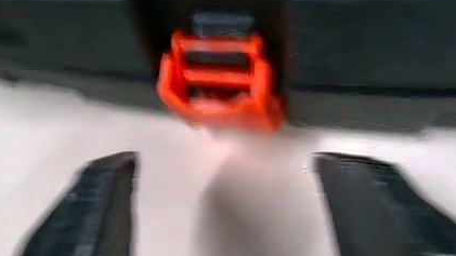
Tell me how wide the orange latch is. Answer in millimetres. 31 mm
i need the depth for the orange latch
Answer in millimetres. 120 mm
